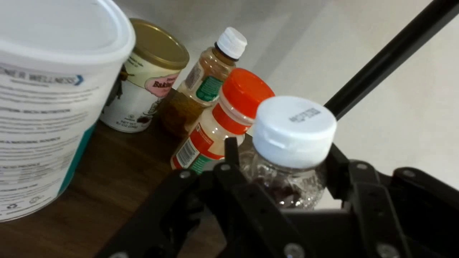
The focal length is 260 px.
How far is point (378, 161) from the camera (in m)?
0.578
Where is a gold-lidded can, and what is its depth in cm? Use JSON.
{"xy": [143, 78], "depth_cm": 24.8}
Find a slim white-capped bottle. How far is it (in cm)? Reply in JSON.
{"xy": [208, 78], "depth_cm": 28.7}
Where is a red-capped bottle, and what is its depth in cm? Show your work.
Position in the image: (215, 132)
Edges: (201, 113), (242, 142)
Size in pixels = sqrt((242 - 201)^2 + (142 - 113)^2) = 50 px
Physical size ≈ 5.1 cm
Distance from the camera = focal length * physical size / size in pixels = 260 * 5.1 / 50 = 26.5 cm
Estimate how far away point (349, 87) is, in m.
0.344
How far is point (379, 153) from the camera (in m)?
0.568
